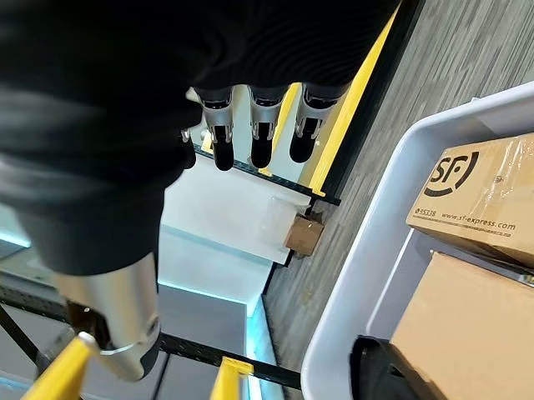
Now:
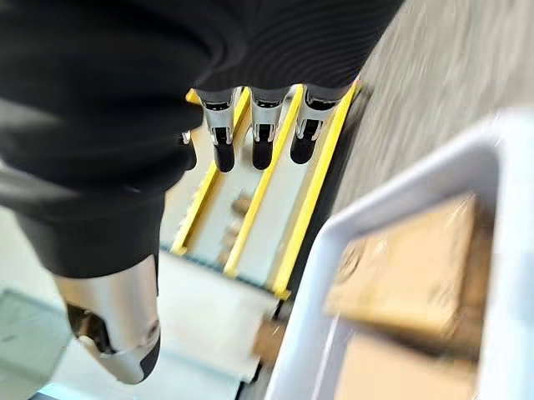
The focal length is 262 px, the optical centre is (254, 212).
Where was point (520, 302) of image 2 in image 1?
out of view
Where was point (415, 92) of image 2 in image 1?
out of view
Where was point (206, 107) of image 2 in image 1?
on the gripper
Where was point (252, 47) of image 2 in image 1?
on the gripper
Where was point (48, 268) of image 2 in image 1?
on the gripper
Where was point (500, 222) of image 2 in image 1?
out of view
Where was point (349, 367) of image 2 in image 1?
[423, 294]
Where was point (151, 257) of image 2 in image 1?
on the gripper
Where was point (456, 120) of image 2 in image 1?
out of view
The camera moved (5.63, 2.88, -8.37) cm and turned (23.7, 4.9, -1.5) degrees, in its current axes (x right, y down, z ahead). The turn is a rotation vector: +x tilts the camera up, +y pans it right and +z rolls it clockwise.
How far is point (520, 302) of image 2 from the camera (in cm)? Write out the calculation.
Same point in image 1: out of view, so can't triangulate
Estimated depth ≈ 13.5 cm
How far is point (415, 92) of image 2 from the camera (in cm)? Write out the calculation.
Same point in image 1: out of view, so can't triangulate
Estimated depth ≈ 119.0 cm
